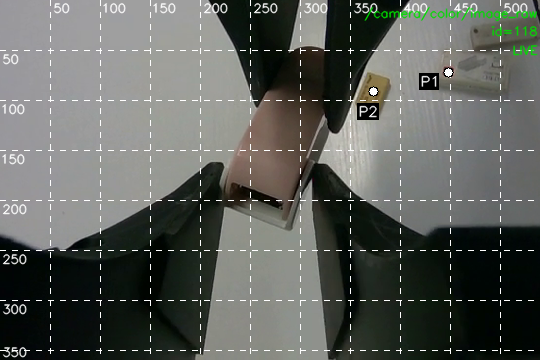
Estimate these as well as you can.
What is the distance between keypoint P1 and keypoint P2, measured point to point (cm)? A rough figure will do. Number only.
7
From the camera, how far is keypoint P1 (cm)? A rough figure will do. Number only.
33
